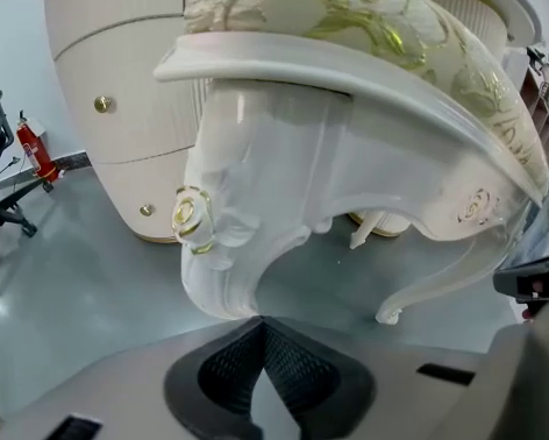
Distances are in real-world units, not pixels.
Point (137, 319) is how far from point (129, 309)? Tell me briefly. Straight line: 38 mm.
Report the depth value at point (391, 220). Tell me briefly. Estimated at 461 mm.
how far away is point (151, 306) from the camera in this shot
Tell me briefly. Roughly 322 mm from the viewpoint.
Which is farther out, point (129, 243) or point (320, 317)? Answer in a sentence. Point (129, 243) sits farther back.
